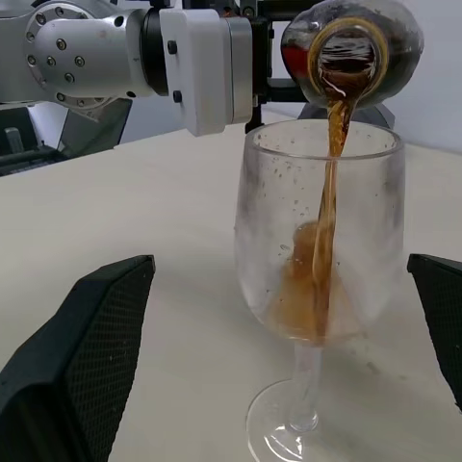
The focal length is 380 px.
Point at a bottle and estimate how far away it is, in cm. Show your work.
Location: (341, 38)
Edges: (281, 53), (421, 53)
Size in the image = 421 − 281 = 140 px
Actual size ≈ 5.3 cm
Depth = focal length × actual size ÷ size in the image = 380 × 5.3 ÷ 140 = 14.4 cm
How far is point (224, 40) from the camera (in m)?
0.168
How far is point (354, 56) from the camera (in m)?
0.136
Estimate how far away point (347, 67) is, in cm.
13.8
